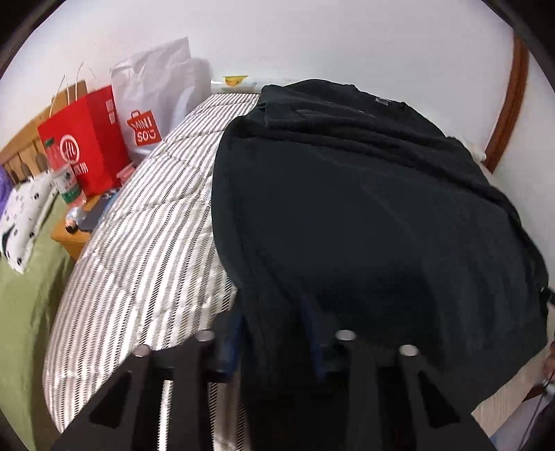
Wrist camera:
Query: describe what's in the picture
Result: A dark garment is laid out on a striped bed, with red and white bags on a small wooden stand to the left and dark gripper fingers at the bottom.
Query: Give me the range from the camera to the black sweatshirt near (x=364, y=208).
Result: Looks like 17.4 centimeters.
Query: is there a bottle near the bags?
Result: Yes, a clear one.
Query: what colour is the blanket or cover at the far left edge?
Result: It's green.
